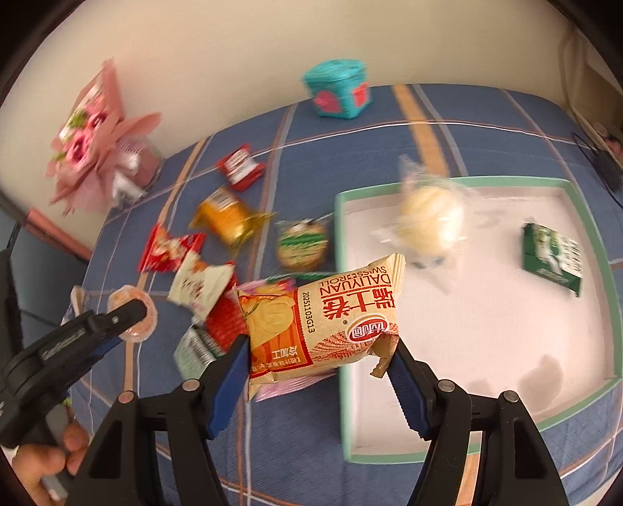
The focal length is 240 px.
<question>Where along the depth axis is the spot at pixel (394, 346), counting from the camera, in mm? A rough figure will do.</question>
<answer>99 mm</answer>
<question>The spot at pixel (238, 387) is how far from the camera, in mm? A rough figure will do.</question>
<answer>91 mm</answer>
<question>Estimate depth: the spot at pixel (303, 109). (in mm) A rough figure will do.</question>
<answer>365 mm</answer>
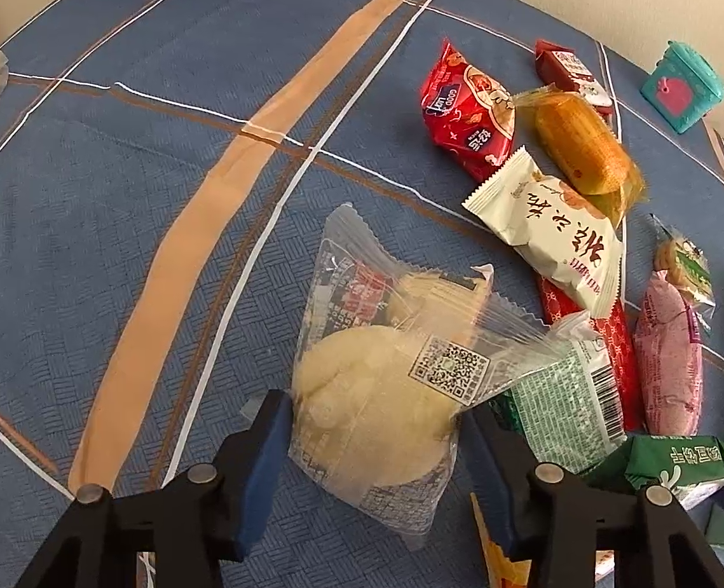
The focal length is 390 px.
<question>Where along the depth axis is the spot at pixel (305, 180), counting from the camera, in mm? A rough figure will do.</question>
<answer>194 mm</answer>
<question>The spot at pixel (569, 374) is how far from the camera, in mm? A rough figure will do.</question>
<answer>142 mm</answer>
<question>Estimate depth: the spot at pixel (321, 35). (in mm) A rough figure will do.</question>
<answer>249 mm</answer>
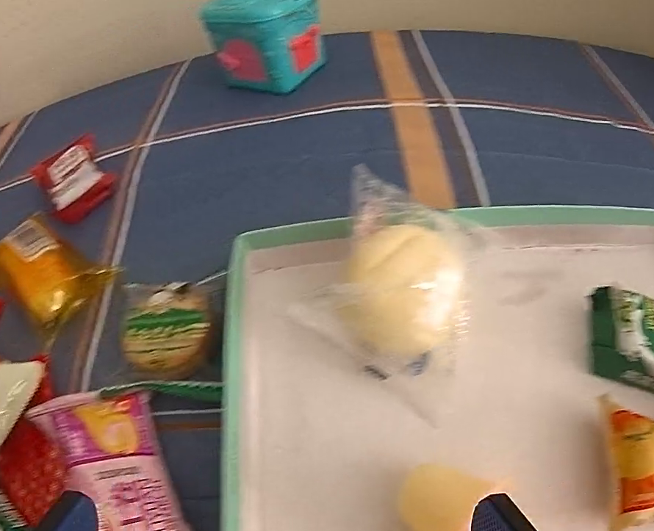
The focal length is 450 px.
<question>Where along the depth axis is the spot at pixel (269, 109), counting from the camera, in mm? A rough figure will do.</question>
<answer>353 mm</answer>
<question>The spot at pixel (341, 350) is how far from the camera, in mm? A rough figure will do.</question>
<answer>220 mm</answer>
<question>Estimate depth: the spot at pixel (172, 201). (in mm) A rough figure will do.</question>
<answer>299 mm</answer>
